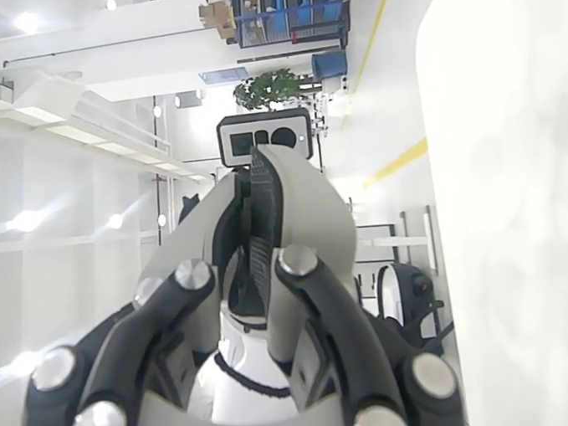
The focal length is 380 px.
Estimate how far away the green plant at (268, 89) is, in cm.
628.2
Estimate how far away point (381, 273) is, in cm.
295.9
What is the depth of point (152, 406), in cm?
6.4
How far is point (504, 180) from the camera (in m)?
0.338
